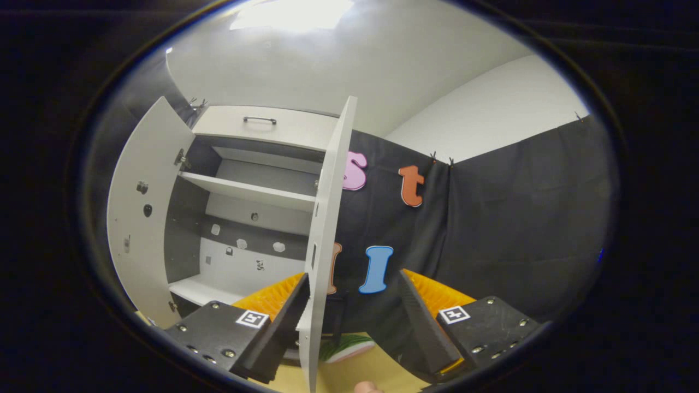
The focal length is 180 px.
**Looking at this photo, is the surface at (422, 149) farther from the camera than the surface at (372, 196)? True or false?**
true

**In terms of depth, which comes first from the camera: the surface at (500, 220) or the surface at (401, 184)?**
surface at (500, 220)

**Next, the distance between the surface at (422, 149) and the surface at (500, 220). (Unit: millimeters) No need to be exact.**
953

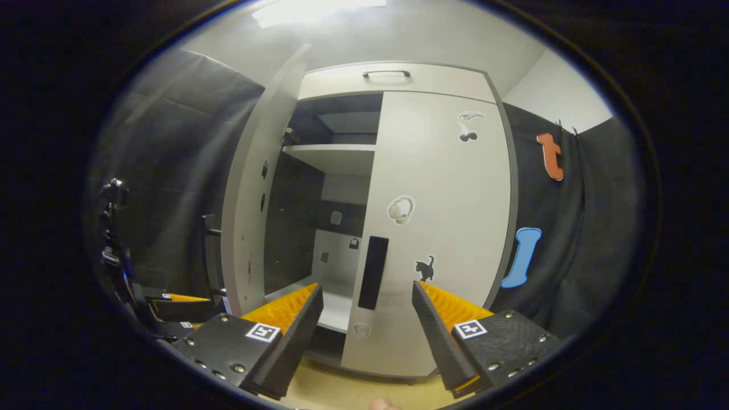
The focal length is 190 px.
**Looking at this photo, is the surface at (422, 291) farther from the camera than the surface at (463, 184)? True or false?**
false

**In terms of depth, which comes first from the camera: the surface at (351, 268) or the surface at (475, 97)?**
surface at (475, 97)

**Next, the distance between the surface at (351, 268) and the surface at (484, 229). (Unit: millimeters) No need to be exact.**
528

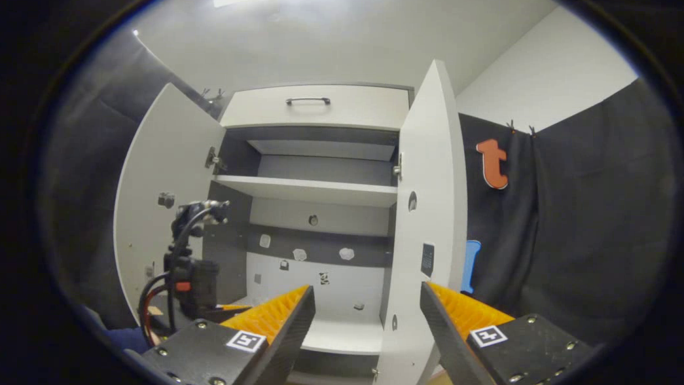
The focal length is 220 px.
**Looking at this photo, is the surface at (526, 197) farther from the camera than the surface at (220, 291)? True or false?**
true

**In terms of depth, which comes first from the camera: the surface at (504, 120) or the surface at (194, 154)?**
surface at (194, 154)

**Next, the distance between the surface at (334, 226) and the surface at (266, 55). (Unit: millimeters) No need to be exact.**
1512

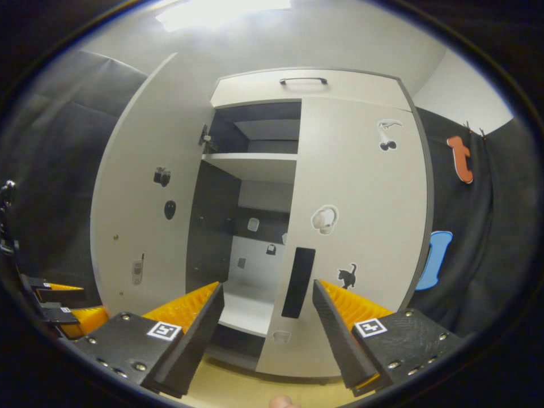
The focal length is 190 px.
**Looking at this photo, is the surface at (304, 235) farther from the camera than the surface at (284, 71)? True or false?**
false

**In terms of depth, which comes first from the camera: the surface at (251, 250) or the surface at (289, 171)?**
surface at (289, 171)

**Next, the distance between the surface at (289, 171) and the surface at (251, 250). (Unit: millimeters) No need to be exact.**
388

